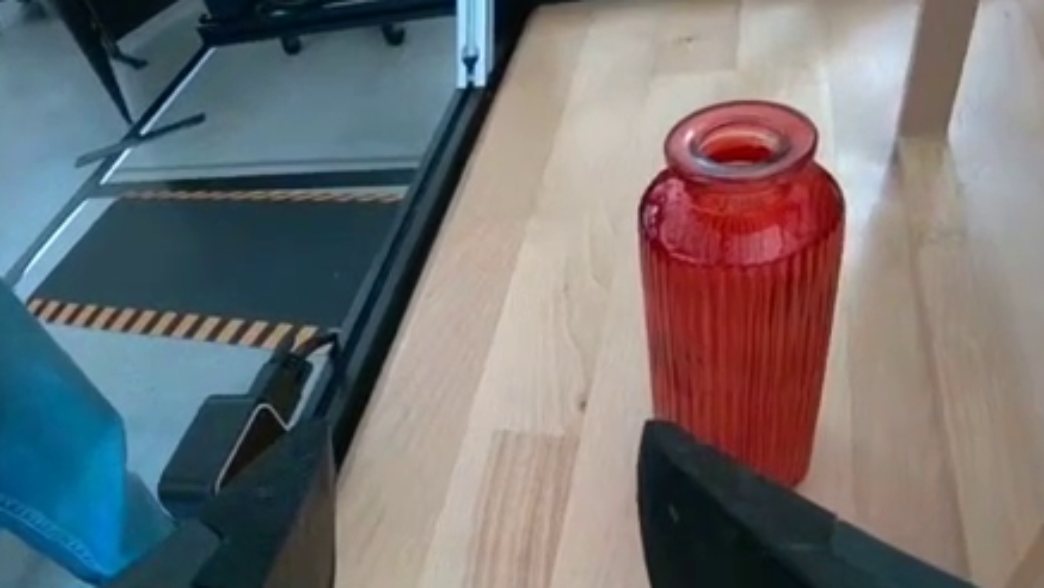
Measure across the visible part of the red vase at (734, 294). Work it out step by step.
Physical size ≈ 5.0 cm
Opposite edges: (643, 294), (837, 294)
Size in pixels = 837 − 643 = 194 px
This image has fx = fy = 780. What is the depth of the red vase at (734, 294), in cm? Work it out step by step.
Depth = focal length × physical size / size in pixels = 780 × 5.0 / 194 = 20.1 cm
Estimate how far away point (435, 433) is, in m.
0.323
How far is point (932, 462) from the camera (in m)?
0.256
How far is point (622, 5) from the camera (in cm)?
52.8
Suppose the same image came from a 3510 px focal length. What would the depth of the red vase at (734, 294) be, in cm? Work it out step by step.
Depth = focal length × physical size / size in pixels = 3510 × 5.0 / 194 = 90.5 cm
